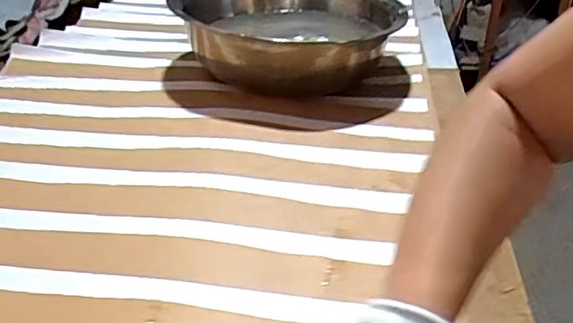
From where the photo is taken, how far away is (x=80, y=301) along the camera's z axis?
1.624 feet

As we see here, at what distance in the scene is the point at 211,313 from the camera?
0.48 meters

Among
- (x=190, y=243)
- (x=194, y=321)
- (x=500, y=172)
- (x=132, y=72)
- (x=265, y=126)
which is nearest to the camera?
(x=500, y=172)

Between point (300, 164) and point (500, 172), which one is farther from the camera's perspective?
point (300, 164)

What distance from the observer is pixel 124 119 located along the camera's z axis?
797 millimetres

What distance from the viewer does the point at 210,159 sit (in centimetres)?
69.7

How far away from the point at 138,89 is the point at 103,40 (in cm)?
26.2

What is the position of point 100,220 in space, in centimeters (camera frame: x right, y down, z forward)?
(-19.7, 6.3, 59.1)

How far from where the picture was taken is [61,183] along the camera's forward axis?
26.31 inches

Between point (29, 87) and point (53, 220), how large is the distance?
1.305 feet

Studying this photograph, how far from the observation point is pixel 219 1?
3.520 feet

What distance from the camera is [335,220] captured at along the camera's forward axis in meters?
0.60

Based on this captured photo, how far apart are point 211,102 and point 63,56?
1.148 ft

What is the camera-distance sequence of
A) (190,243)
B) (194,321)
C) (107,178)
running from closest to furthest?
1. (194,321)
2. (190,243)
3. (107,178)

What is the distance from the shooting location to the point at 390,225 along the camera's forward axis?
58.5 cm

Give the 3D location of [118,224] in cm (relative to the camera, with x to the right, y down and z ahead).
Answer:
(-17.6, 6.7, 58.4)

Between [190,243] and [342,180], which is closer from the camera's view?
[190,243]

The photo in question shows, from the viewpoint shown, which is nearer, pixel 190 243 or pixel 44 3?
pixel 190 243

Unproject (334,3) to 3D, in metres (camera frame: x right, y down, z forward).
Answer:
(0.089, -0.284, 1.015)

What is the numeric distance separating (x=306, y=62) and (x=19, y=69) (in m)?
0.49

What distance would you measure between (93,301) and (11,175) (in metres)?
0.28

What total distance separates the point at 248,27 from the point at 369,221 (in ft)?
1.70

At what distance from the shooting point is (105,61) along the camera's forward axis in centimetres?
100.2
